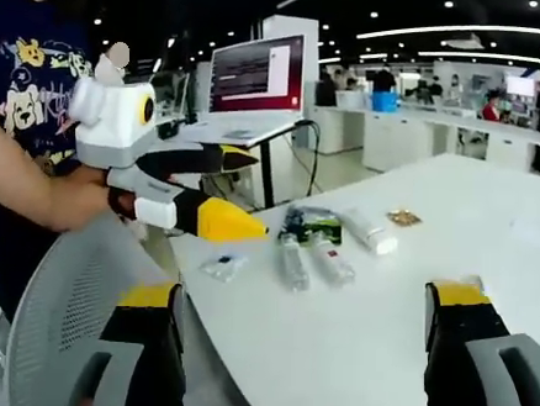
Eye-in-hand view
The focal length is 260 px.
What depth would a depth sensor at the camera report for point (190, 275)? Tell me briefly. Somewhere near 397 millimeters.
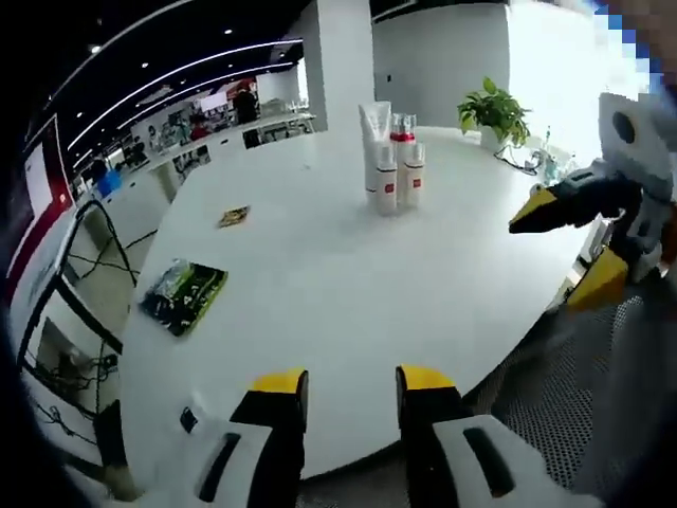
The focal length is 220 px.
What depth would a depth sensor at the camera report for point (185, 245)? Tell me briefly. Somewhere near 336 millimeters.
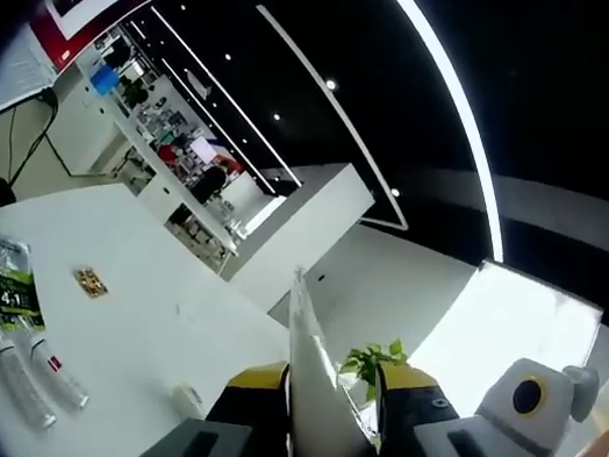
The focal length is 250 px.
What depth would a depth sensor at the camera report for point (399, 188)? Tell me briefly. Somewhere near 3107 millimeters.
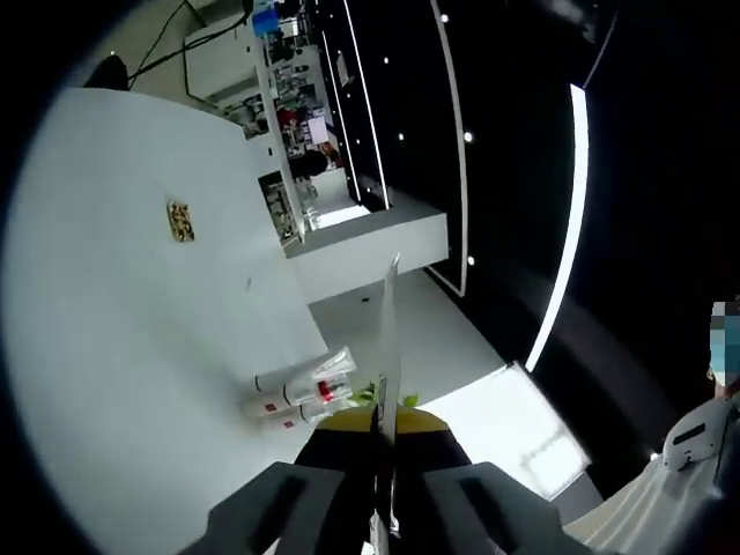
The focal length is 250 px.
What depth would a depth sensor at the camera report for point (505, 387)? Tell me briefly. Somewhere near 2432 millimeters.
